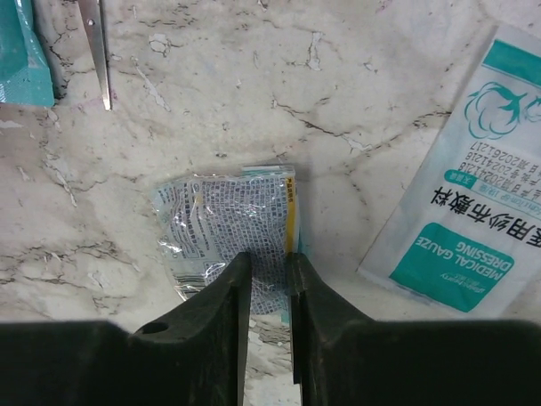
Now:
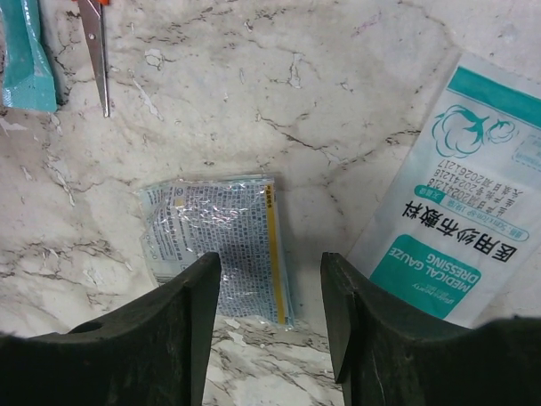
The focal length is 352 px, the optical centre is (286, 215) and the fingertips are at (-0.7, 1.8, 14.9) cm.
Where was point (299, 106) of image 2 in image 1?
[319, 90]
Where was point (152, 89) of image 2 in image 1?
[158, 78]
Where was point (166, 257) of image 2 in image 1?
[188, 256]
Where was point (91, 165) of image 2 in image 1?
[93, 162]
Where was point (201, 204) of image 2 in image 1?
[218, 200]
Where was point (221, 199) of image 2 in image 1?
[238, 195]
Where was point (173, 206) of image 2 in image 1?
[192, 203]
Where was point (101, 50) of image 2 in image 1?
[101, 37]
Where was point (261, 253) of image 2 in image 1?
[283, 248]
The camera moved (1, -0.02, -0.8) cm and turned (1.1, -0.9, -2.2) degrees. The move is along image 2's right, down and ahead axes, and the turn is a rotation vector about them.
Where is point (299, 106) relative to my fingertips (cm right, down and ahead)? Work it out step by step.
Same point in image 1: (319, 90)
Lens distortion: small
Without the rotation = (319, 90) rotated by (-1.1, 0.9, 2.2) degrees = (329, 99)
Shift in x = 329 - 299 = 30 px
Pixels from centre = 329 - 286 = 43 px
Depth = (focal length × move right - pixels from centre × move ahead) / shift = (352 × 1 - 43 × (-0.8)) / 30 = (352 - (-34.4)) / 30 = 386.4 / 30 = 12.9 cm
Right of the camera = (x - centre x) × depth / focal length = (299 - 286) × 12.9 / 352 = 0.5 cm
Down from the camera = (y - centre y) × depth / focal length = (106 - 215) × 12.9 / 352 = -4.0 cm
Offset = (right, down, depth) - fingertips = (0.5, -4.0, 12.9) - (-0.7, 1.8, 14.9) = (1.2, -5.8, -2.0) cm
Would the fingertips close on that exact spot? no
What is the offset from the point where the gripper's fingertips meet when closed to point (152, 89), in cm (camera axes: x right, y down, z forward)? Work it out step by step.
Same point in image 1: (158, 78)
Lens distortion: small
Without the rotation = (158, 78) rotated by (-1.1, 0.9, 2.2) degrees = (170, 82)
Shift in x = 170 - 152 = 18 px
Pixels from centre = 170 - 286 = -116 px
Depth = (focal length × move right - pixels from centre × move ahead) / shift = (352 × 1 - (-116) × (-0.8)) / 18 = (352 - 92.8) / 18 = 259.2 / 18 = 14.4 cm
Right of the camera = (x - centre x) × depth / focal length = (152 - 286) × 14.4 / 352 = -5.5 cm
Down from the camera = (y - centre y) × depth / focal length = (89 - 215) × 14.4 / 352 = -5.2 cm
Offset = (right, down, depth) - fingertips = (-5.5, -5.2, 14.4) - (-0.7, 1.8, 14.9) = (-4.8, -7.0, -0.5) cm
Would the fingertips close on that exact spot? no
